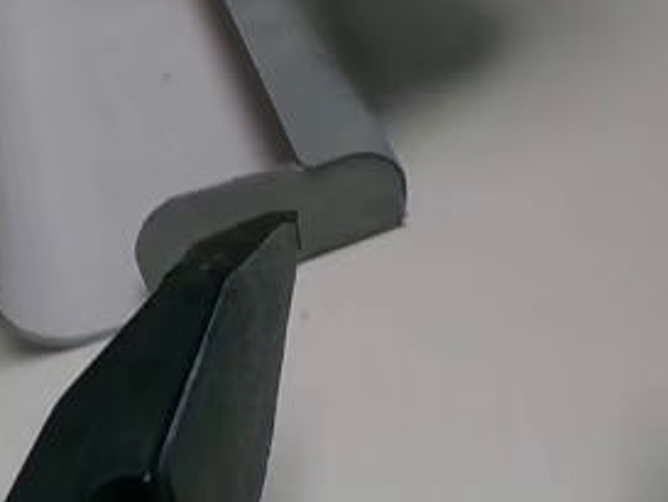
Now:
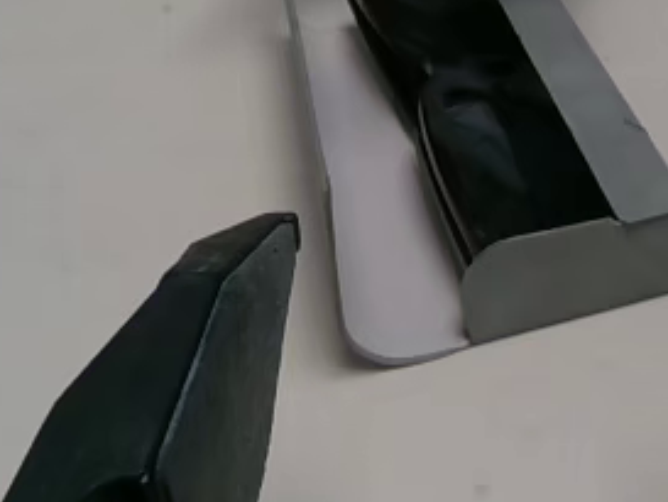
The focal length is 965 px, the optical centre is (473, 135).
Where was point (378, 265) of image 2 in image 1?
[60, 233]
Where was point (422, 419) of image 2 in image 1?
hidden
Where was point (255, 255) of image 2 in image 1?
on the gripper
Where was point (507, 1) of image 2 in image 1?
out of view
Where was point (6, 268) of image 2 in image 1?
out of view
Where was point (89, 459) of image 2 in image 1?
on the gripper
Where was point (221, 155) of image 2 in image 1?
out of view
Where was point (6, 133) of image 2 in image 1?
out of view
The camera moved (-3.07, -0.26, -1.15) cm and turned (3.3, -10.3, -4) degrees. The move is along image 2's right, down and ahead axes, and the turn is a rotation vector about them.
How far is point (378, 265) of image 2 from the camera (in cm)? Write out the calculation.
In image 1: (60, 233)
Lens distortion: small
Without the rotation = (60, 233) rotated by (-3.3, 10.3, 4) degrees = (243, 261)
Parallax in x = 243 - 378 = -135 px
Pixels from centre = 243 - 473 = -230 px
Depth = (focal length × move right - pixels from centre × move ahead) / parallax = (965 × (-3.07) - (-230) × (-1.15)) / (-135) = (-2962.55 - 264.5) / (-135) = -3227.05 / (-135) = 23.9 cm
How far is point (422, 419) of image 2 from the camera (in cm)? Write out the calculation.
In image 1: hidden, so can't triangulate
Estimated depth ≈ 20.0 cm
